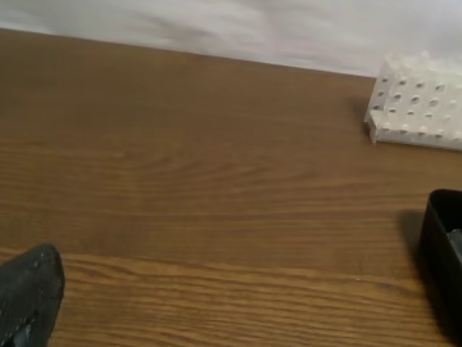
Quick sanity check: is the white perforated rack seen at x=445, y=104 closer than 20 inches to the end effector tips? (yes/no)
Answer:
Yes.
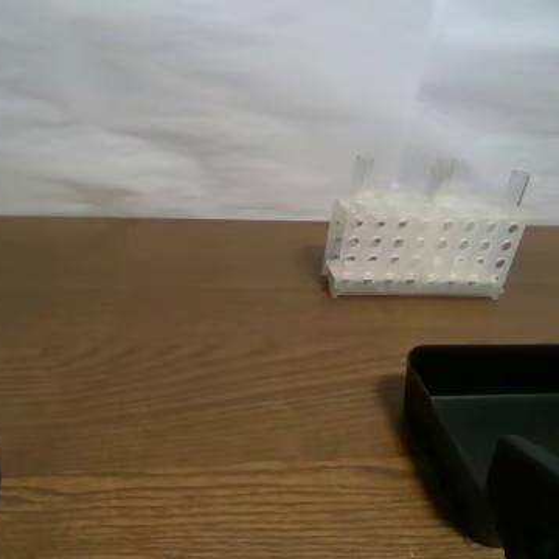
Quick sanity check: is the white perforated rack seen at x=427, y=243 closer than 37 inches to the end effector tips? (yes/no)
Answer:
Yes.
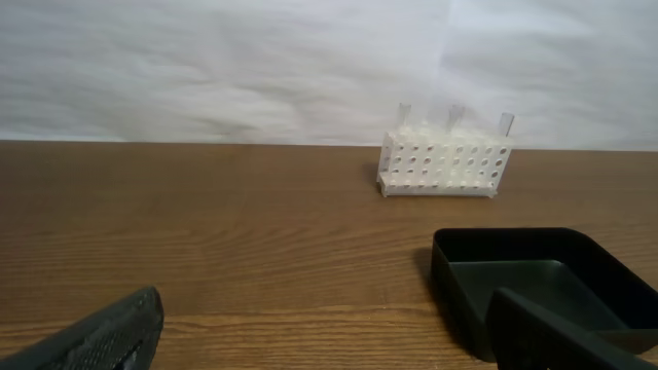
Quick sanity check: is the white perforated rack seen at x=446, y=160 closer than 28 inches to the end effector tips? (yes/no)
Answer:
Yes.
